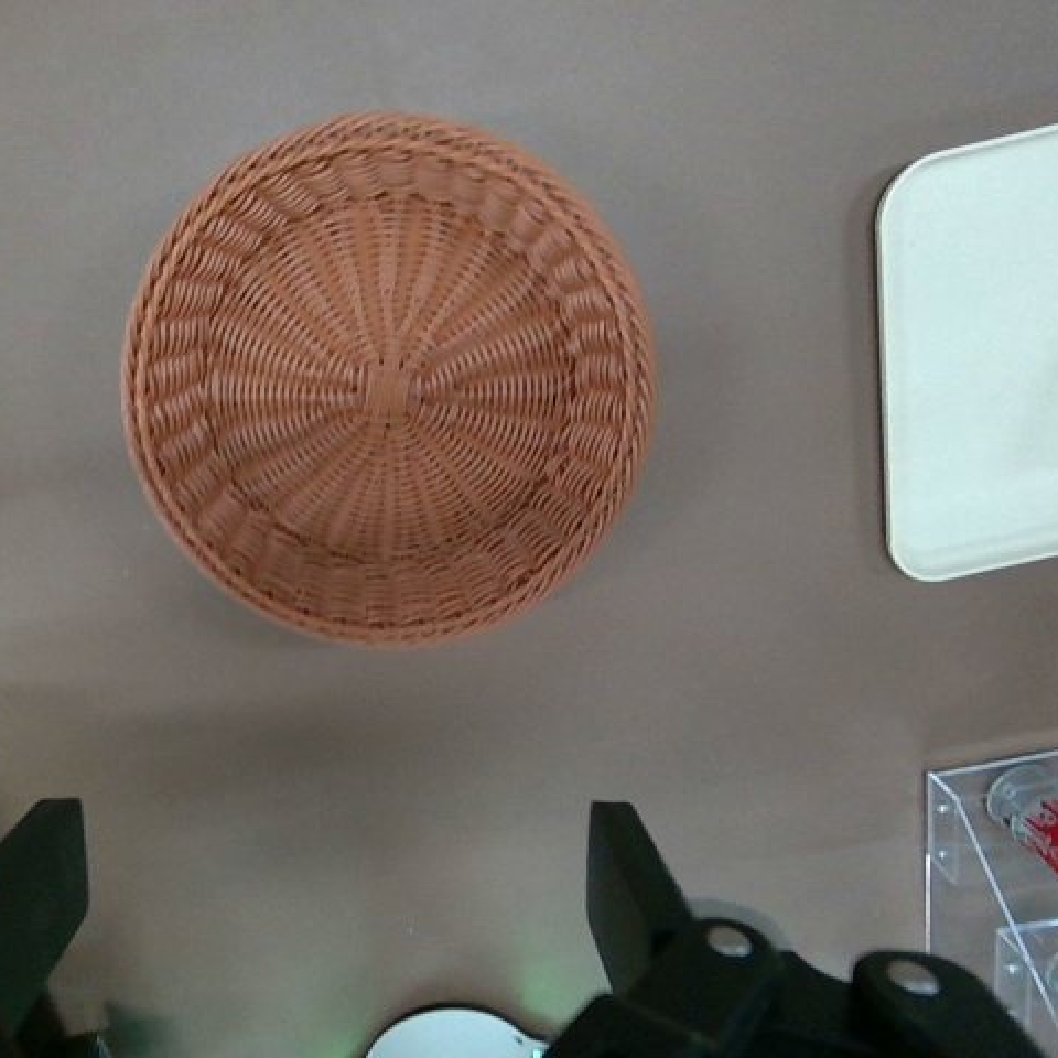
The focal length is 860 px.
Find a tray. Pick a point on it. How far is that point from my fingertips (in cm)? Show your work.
Where the fingertips would meet: pixel (343, 814), depth ~ 16.3 cm
Tray: pixel (997, 351), depth ~ 52.2 cm
Ahead = object depth - fingertip depth = 52.2 - 16.3 = 35.9 cm
Right of the fingertips ~ 37.5 cm
Down from the fingertips ~ -16.9 cm
Total distance = sqrt(ahead**2 + right**2 + down**2) = sqrt(35.9**2 + 37.5**2 + (-16.9)**2) = 54.6 cm
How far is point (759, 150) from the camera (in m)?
0.483
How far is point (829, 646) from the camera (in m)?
0.590
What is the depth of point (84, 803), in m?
0.622
